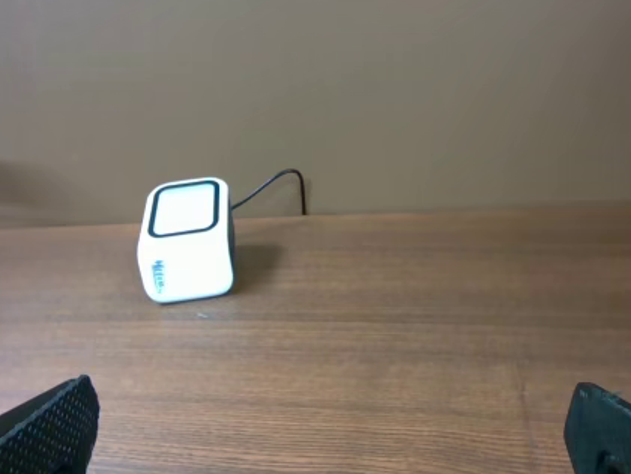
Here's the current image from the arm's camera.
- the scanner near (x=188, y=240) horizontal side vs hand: left
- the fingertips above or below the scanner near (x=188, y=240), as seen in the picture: below
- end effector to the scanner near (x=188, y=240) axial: 35 centimeters
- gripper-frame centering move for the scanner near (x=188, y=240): left by 14 centimeters, down by 14 centimeters
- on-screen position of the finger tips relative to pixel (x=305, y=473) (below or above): above
